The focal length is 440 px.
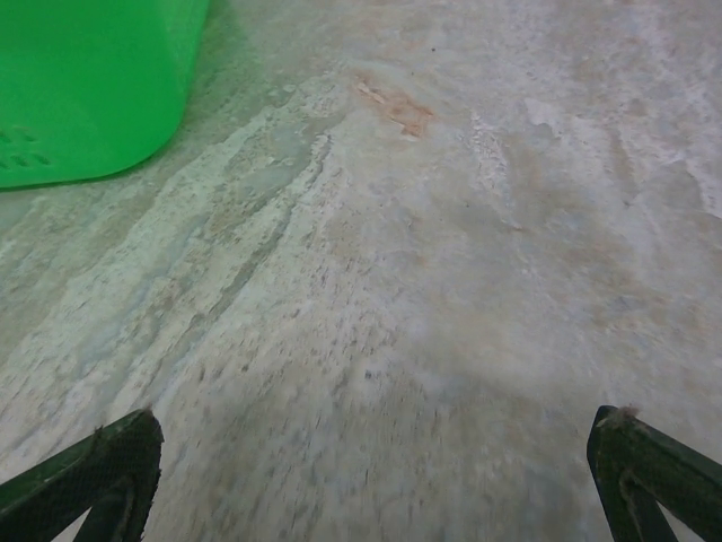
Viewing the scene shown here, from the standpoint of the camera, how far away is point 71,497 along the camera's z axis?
0.07 meters

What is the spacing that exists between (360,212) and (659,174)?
4.27 inches

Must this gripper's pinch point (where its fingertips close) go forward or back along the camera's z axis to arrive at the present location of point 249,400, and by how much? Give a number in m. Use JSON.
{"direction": "forward", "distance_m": 0.025}

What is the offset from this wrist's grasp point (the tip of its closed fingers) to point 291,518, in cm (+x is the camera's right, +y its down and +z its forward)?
(-1.9, 2.4, 0.8)

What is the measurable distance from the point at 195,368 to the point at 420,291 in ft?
0.23

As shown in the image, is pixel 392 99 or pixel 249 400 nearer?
pixel 249 400

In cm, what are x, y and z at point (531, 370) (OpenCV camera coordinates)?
(4.5, 2.7, 12.0)

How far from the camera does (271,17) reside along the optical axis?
24.0cm

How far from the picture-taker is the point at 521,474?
0.10 metres

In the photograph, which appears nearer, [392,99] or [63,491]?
[63,491]

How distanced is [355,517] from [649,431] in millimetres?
65

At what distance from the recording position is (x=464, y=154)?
0.17 metres

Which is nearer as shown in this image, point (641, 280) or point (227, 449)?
point (227, 449)

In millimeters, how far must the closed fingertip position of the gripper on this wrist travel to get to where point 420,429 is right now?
22

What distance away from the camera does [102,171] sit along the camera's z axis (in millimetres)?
166

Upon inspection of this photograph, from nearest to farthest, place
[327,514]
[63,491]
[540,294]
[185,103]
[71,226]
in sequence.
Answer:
[63,491], [327,514], [540,294], [71,226], [185,103]

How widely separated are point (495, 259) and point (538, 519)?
0.241ft

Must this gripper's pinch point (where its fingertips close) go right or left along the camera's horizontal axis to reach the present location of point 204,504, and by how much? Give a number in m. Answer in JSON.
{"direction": "left", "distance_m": 0.041}

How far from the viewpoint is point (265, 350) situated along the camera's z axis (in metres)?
0.13

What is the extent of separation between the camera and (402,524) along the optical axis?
10.1 centimetres

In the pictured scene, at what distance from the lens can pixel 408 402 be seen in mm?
117

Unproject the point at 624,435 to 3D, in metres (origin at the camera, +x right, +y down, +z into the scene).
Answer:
(0.048, 0.031, 0.081)

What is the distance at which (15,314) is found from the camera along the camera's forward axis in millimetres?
141

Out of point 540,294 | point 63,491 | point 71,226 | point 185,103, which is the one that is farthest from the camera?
point 185,103

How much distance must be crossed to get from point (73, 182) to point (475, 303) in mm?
162

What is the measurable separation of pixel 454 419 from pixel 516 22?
0.20 meters

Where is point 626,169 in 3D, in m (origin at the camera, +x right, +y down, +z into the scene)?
(0.095, -0.037, 0.159)
